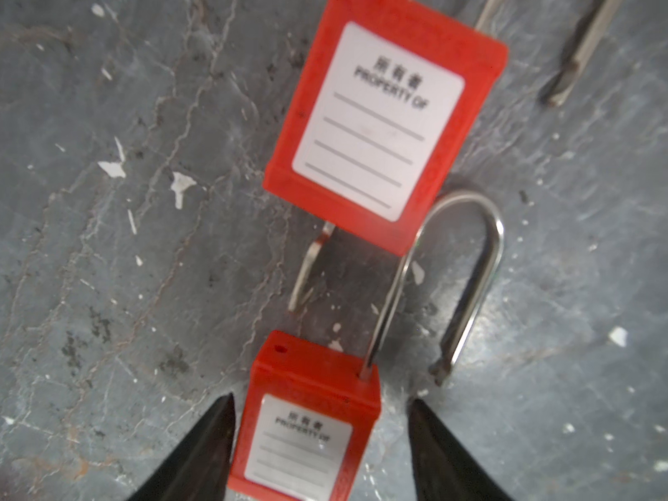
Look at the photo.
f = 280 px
- viewer distance to the spot at 346,427 (centimeters): 8.1
- camera range to the spot at 523,391 (centimeters): 9.6
- more distant of the spot at 645,42 / the spot at 398,463: spot at 398,463
- camera-to-spot at 605,484 distance (centimeters): 10.1
